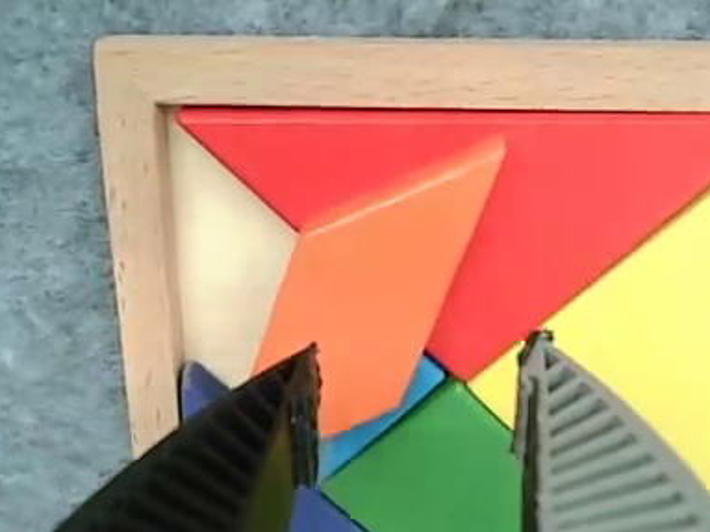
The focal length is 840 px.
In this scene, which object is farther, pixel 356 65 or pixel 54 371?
pixel 54 371

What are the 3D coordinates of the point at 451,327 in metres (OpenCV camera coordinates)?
(0.017, 0.011, 0.146)

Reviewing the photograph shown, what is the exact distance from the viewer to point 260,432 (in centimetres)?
11.0

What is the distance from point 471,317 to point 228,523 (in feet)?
0.210

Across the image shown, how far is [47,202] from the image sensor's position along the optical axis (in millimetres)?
149

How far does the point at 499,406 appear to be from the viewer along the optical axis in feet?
0.497

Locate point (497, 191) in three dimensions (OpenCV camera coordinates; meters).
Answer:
(0.023, -0.012, 0.137)

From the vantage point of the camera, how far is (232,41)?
0.424 feet

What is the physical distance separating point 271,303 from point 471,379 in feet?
0.127

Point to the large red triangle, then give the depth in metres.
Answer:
(592, 180), 0.136 metres

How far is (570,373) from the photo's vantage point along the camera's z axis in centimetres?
11.3

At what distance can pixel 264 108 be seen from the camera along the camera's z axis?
134 millimetres

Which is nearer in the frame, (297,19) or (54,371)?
(297,19)

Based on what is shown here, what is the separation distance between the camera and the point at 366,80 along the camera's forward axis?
0.428 feet

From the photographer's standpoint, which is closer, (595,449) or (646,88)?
(595,449)

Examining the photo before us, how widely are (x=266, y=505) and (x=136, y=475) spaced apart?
1.7 centimetres

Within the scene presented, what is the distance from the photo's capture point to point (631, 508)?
0.294 feet
